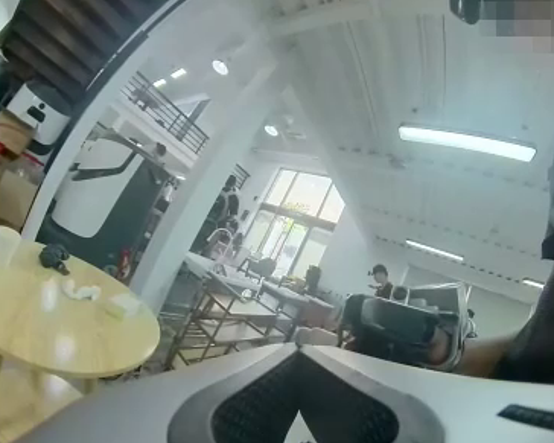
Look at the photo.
- What distance is pixel (101, 213) from the camera at? Roughly is fine. Answer in a sentence.
- From the viewpoint of this photo, pixel (101, 213) is 5 ft away.
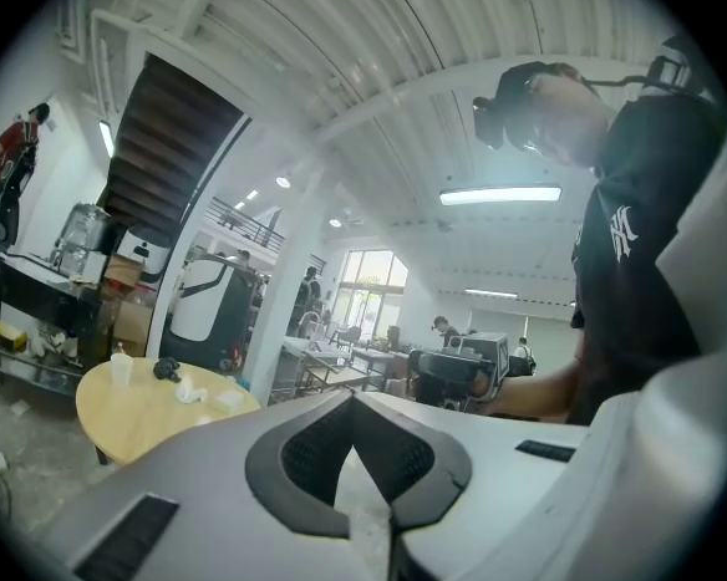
- What distance is pixel (220, 330) from the camera at? Roughly is fine. Answer in a sentence.
- From the viewpoint of this photo, pixel (220, 330) is 5 ft away.
